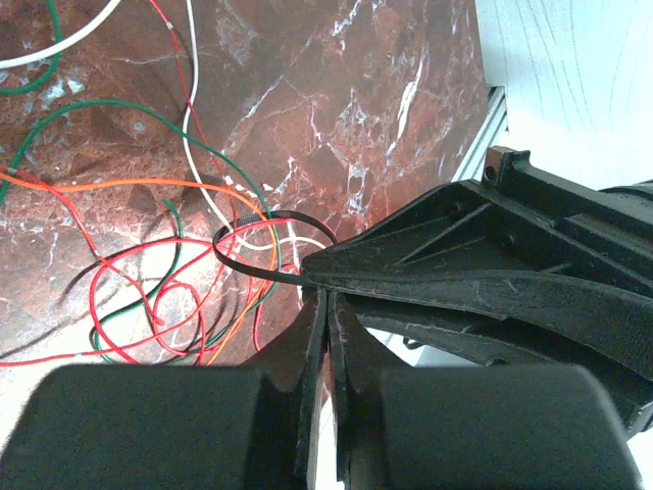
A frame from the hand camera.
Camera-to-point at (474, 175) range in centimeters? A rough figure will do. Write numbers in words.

fifty-six centimetres

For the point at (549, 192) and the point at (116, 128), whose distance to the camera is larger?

the point at (116, 128)

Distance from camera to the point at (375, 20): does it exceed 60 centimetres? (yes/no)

no

